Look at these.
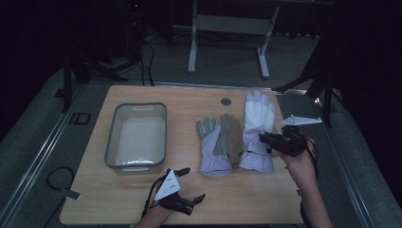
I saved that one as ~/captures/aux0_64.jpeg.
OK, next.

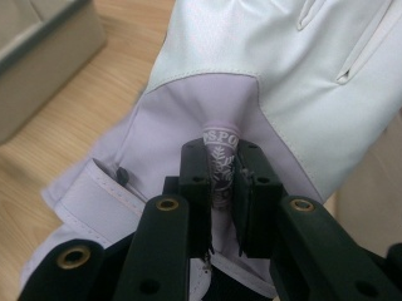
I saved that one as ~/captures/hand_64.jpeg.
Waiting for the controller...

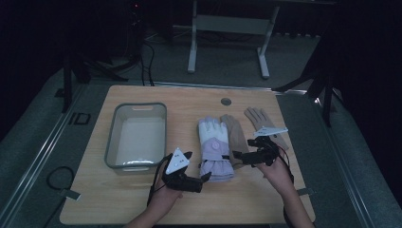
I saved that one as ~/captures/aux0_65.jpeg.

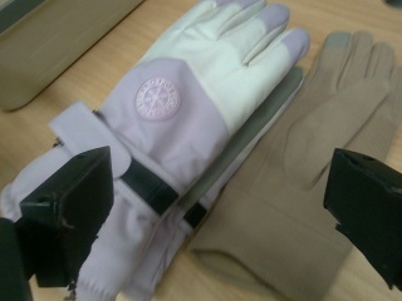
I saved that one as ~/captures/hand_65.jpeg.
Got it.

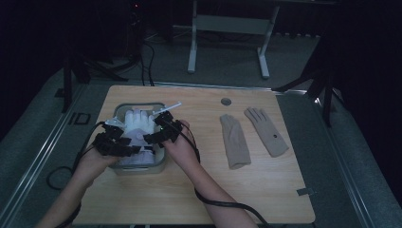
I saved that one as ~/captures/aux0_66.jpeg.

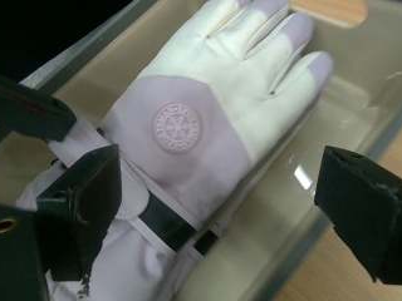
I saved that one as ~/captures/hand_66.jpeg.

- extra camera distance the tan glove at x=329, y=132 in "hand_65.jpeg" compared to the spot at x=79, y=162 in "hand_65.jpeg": 5 inches.
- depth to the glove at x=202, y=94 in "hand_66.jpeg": 6 inches.
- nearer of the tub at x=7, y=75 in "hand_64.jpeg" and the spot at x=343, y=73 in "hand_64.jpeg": The spot at x=343, y=73 in "hand_64.jpeg".
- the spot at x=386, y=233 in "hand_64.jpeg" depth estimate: 9 inches.
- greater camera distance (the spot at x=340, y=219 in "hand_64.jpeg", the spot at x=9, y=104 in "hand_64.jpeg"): The spot at x=9, y=104 in "hand_64.jpeg".
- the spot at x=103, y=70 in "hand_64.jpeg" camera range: 16 inches.
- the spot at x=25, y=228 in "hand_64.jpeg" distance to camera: 11 inches.
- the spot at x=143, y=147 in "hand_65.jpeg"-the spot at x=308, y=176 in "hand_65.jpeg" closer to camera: The spot at x=143, y=147 in "hand_65.jpeg".
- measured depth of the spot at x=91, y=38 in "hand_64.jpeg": 16 inches.
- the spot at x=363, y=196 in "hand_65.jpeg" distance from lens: 3 inches.
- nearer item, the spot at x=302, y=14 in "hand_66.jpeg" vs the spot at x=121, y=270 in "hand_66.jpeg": The spot at x=121, y=270 in "hand_66.jpeg".
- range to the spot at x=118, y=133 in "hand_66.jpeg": 6 inches.
